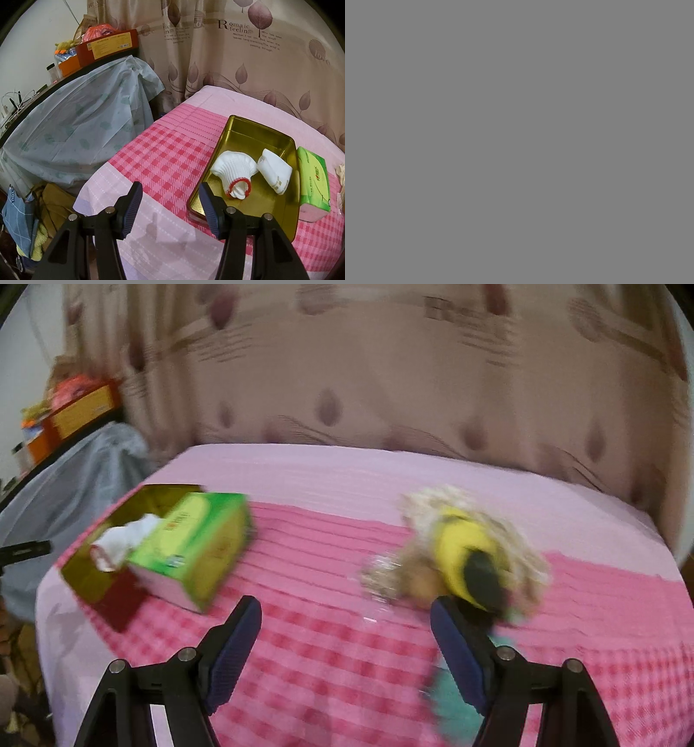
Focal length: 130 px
### In this picture, how far from the camera is the white sock near 275,173 in mm? Just the number.
179

### Tell me the distance from the viewpoint to the covered table near 75,124. [mm] Just the number.
519

### Estimate depth: the gold metal tray near 241,133. [mm] Just the number.
286

### the depth at the point at 260,198 in mm? Just the number.
185

### Depth reading at the red cuff near 234,172 in mm? Just the number.
177

### From the camera, how far is the curtain near 237,54 in mm? Just the number.
360

### the depth at the point at 272,111 in mm? Just the number.
364

### Estimate how far from the lens the point at 87,137 is. [mm] Just the number.
578

